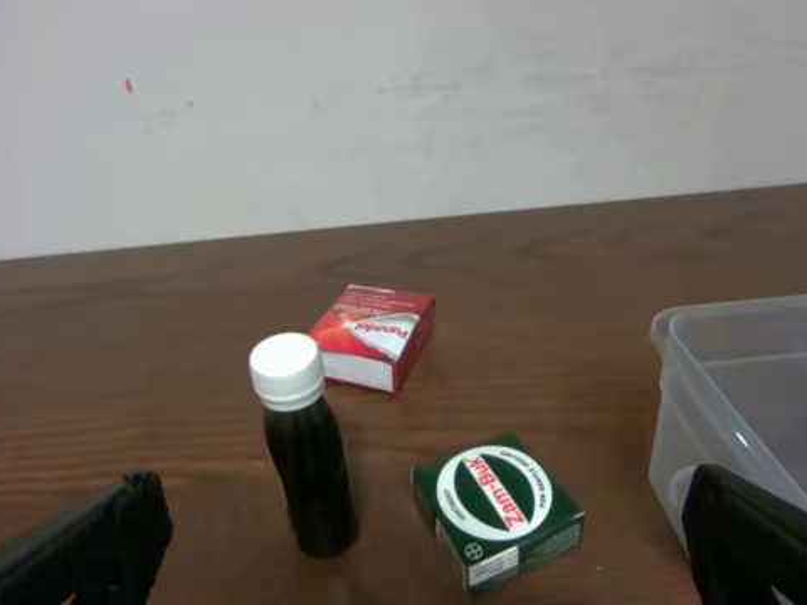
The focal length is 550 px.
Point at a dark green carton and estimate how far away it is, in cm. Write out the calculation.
Pixel: (503, 518)
Edges: (470, 450), (529, 567)
Span in the image = sqrt((529 - 470)^2 + (567 - 450)^2) = 131 px
Physical span ≈ 6.1 cm
Depth = focal length * physical span / span in the image = 550 * 6.1 / 131 = 25.6 cm
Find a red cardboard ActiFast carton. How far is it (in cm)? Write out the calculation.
Pixel: (372, 330)
Edges: (312, 329), (422, 345)
Span in the image = sqrt((422 - 312)^2 + (345 - 329)^2) = 111 px
Physical span ≈ 7.8 cm
Depth = focal length * physical span / span in the image = 550 * 7.8 / 111 = 38.6 cm
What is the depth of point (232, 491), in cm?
30.8
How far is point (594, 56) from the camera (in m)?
0.535
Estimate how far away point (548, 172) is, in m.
0.595
